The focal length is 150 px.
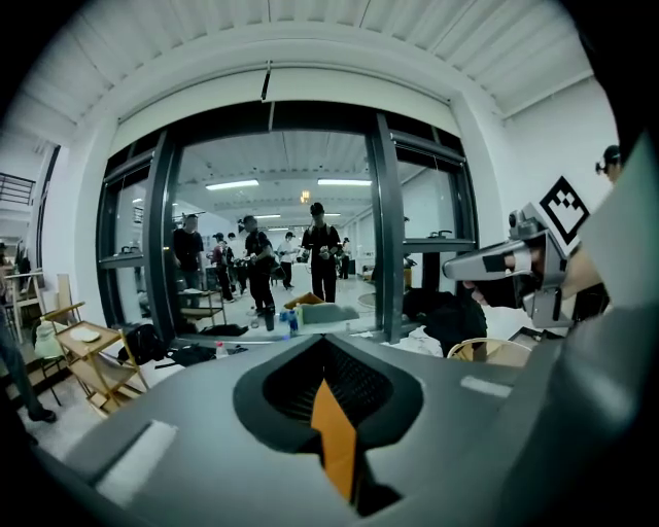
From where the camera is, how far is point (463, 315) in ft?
2.676

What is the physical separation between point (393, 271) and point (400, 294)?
165 millimetres

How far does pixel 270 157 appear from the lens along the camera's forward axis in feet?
8.420

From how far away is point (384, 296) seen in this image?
1.056 meters

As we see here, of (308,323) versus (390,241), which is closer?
(390,241)

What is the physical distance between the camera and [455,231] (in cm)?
124.5

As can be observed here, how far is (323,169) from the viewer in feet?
10.408

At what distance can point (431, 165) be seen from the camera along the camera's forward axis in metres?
1.120

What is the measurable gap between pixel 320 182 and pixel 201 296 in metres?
2.865

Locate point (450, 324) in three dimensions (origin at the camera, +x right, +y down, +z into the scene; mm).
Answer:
(834, 428, 854)

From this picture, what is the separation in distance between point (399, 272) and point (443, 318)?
1.638ft

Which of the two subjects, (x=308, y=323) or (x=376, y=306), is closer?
(x=376, y=306)

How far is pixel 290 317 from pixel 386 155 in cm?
138.4

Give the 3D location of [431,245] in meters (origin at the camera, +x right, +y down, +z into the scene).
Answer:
(0.766, -0.121, 1.017)

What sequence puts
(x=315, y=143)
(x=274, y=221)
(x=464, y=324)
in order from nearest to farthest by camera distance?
(x=464, y=324), (x=315, y=143), (x=274, y=221)

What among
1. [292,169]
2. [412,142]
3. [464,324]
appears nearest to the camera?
[464,324]

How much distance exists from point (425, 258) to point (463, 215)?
4.388ft

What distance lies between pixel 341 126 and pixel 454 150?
1.070 metres

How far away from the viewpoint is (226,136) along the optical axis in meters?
0.970

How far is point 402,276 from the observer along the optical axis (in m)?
0.944

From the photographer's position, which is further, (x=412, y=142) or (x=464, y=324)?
(x=412, y=142)

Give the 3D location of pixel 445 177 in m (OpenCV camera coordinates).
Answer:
(1.214, -0.872, 1.264)

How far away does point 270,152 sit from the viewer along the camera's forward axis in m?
2.402
